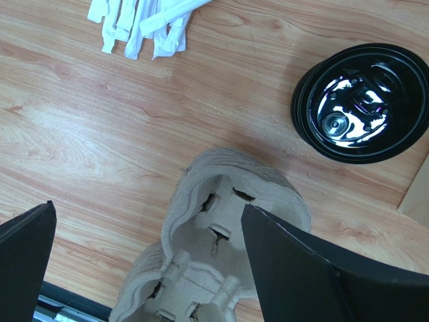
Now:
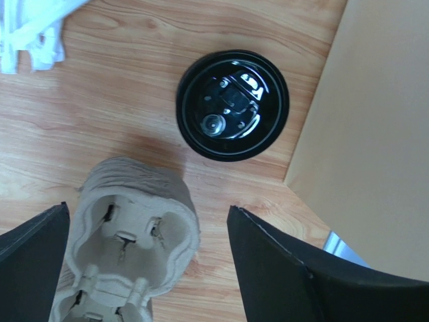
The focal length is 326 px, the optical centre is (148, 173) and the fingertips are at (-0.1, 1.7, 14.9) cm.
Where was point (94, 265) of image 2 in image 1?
[186, 251]
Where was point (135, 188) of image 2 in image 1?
[249, 171]
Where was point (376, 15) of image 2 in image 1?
out of view
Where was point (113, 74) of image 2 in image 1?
[228, 70]
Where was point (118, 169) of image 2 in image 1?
[228, 155]
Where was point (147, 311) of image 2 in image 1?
[232, 314]
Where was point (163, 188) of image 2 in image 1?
[277, 178]
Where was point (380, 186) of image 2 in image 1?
out of view
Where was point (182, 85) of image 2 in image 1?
[310, 78]
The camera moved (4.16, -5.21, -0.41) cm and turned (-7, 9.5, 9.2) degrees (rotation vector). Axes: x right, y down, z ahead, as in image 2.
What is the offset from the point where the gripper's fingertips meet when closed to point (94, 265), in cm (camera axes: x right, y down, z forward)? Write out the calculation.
Match in image 1: (186, 251)
Lens distortion: small
Corrected for the turn = (186, 251) rotated by (7, -9.5, -9.2) degrees = (140, 207)
Disparity in y = 207 - 265 = -58 px
Pixels from centre = 207 - 173 = 34 px
Depth = (focal length * move down - pixels from centre * move ahead) / disparity = (326 * (-5.21) - 34 * (-0.41)) / (-58) = (-1698.46 - (-13.94)) / (-58) = -1684.52 / (-58) = 29.0 cm
Right of the camera = (x - centre x) * depth / focal length = (94 - 148) * 29.0 / 326 = -4.8 cm
Down from the camera = (y - centre y) * depth / focal length = (265 - 173) * 29.0 / 326 = 8.2 cm
From the fingertips = (right, down, depth) - fingertips = (-4.8, 8.2, 29.0) - (-0.1, 1.7, 14.9) = (-4.7, 6.5, 14.1) cm
If I closed now, would that point be between the fingertips? no
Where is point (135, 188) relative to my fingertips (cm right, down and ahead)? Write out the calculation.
Match in image 1: (249, 171)
Lens distortion: small
Corrected for the turn = (249, 171) rotated by (7, -9.5, -9.2) degrees = (188, 120)
Disparity in y = 120 - 188 = -68 px
Pixels from centre = 120 - 173 = -53 px
Depth = (focal length * move down - pixels from centre * move ahead) / disparity = (326 * (-5.21) - (-53) * (-0.41)) / (-68) = (-1698.46 - 21.73) / (-68) = -1720.19 / (-68) = 25.3 cm
Right of the camera = (x - centre x) * depth / focal length = (135 - 148) * 25.3 / 326 = -1.0 cm
Down from the camera = (y - centre y) * depth / focal length = (188 - 173) * 25.3 / 326 = 1.2 cm
From the fingertips = (right, down, depth) - fingertips = (-1.0, 1.2, 25.3) - (-0.1, 1.7, 14.9) = (-0.9, -0.5, 10.4) cm
If I closed now, would that point be between the fingertips? no
